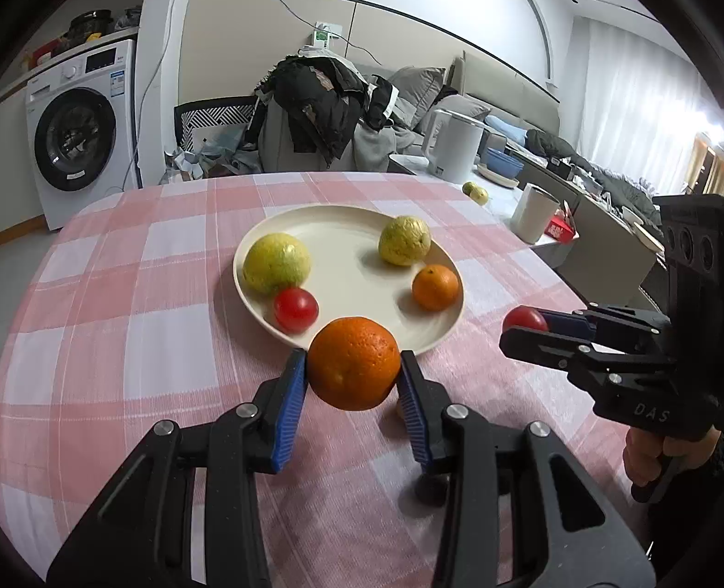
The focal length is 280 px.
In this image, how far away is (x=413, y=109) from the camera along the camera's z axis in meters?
1.27

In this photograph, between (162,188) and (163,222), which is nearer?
(163,222)

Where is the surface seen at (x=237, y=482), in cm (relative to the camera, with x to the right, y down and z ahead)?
(-2.8, 4.4, 5.1)

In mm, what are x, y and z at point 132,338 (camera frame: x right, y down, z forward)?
(-174, 36, 162)

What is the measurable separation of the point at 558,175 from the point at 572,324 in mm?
1291

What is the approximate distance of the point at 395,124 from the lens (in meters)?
1.18

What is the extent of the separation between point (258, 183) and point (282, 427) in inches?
15.05

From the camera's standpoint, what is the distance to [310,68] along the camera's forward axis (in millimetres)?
837

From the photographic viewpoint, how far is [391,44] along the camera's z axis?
135.7 cm

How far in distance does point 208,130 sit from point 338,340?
1826 millimetres

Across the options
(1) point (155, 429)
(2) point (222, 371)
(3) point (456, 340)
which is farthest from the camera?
(3) point (456, 340)

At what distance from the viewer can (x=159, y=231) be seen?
0.26 m

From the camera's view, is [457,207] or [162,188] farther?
[457,207]

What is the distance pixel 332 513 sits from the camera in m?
0.12

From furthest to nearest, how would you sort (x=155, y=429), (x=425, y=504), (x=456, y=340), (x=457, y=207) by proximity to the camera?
(x=457, y=207)
(x=456, y=340)
(x=425, y=504)
(x=155, y=429)

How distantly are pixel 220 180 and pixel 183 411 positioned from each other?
35.2cm

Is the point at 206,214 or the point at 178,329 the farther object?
the point at 206,214

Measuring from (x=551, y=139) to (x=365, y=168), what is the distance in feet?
5.09

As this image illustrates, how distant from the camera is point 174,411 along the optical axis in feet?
0.45

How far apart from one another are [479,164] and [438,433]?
4.011 ft

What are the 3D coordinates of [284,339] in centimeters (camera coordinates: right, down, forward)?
(-4.7, 2.8, 16.7)

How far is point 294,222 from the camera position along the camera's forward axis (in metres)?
0.28

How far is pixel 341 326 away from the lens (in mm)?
116
